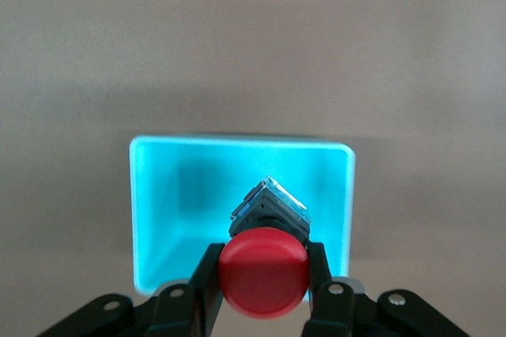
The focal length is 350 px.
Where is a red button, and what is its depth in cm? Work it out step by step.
Pixel: (264, 262)
Opposite edges: (263, 227), (263, 317)
Apparent size = 317 - 227 = 90 px
Real size ≈ 3.6 cm
Depth = focal length * real size / apparent size = 350 * 3.6 / 90 = 14.0 cm
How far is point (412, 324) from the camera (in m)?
0.10
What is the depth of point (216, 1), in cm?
27.4
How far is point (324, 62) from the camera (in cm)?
28.1
